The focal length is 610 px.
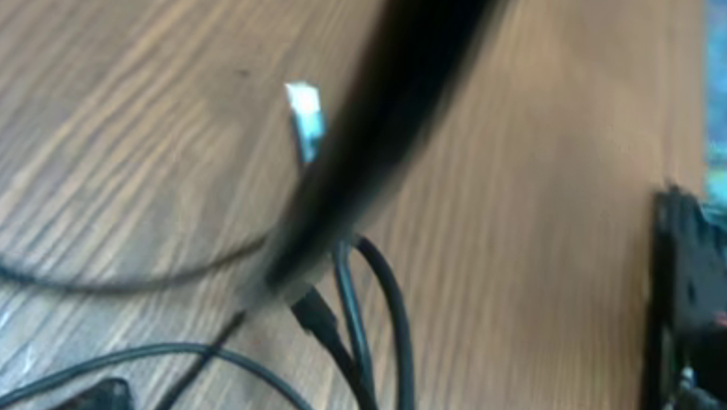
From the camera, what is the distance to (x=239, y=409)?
275mm

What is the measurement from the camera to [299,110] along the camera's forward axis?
34.7cm

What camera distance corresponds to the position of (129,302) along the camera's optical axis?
27.3 cm

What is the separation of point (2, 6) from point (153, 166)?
10.3cm

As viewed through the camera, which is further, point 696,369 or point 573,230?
point 573,230

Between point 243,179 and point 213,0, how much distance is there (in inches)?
4.39

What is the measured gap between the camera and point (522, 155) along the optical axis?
415 mm

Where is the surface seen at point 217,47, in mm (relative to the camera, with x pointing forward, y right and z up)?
(341, -80, 87)

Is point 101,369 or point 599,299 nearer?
point 101,369

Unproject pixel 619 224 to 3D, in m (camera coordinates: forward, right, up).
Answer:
(0.432, 0.189, -0.014)

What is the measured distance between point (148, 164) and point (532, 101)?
10.78 inches

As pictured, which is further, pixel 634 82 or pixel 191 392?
pixel 634 82

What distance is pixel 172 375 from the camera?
0.269 metres

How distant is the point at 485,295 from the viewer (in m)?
0.356

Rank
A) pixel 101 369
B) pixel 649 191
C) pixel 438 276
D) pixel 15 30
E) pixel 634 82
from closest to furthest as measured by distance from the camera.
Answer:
pixel 101 369 → pixel 15 30 → pixel 438 276 → pixel 649 191 → pixel 634 82

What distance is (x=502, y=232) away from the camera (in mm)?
380

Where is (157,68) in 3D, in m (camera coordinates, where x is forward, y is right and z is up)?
(0.321, -0.106, 0.071)

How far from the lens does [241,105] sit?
33.4cm

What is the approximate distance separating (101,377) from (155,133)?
0.118 m

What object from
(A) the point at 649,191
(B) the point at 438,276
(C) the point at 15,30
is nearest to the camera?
(C) the point at 15,30

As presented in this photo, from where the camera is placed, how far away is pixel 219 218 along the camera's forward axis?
0.304 metres

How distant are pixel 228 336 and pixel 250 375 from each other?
2.1cm

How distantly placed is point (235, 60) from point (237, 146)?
0.176 ft
